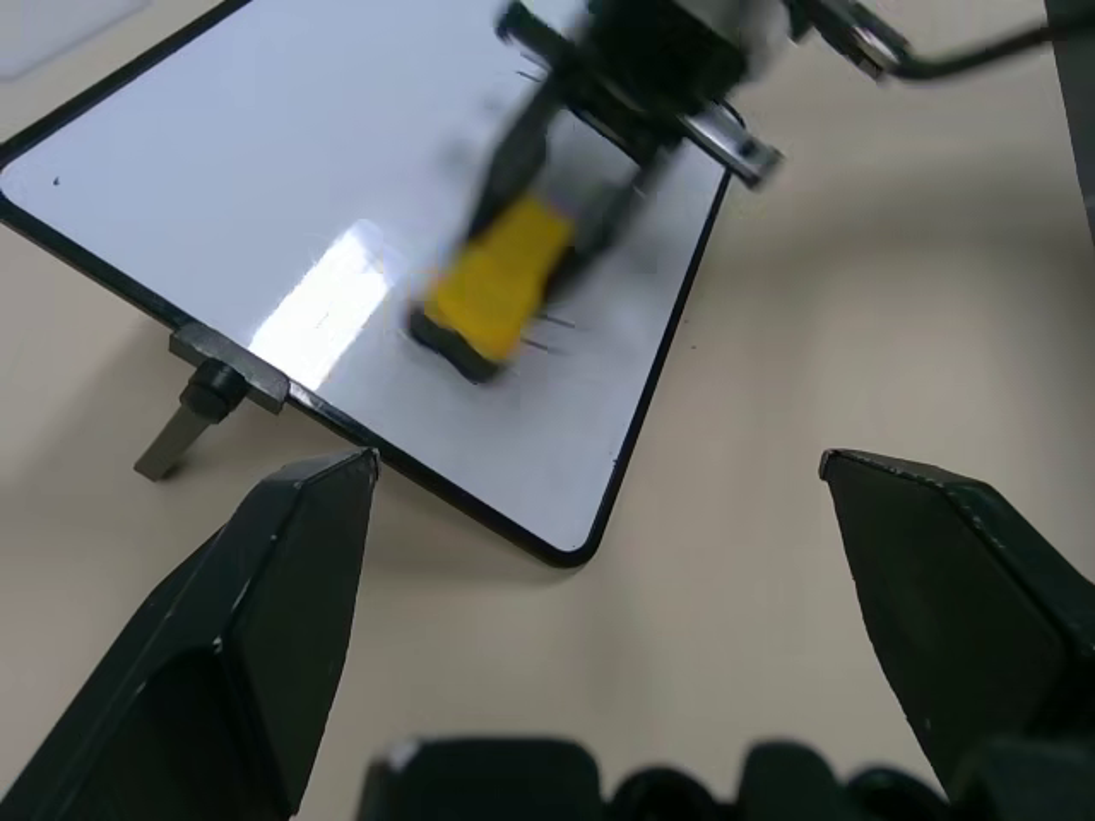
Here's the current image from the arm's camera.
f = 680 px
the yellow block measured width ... 29 millimeters
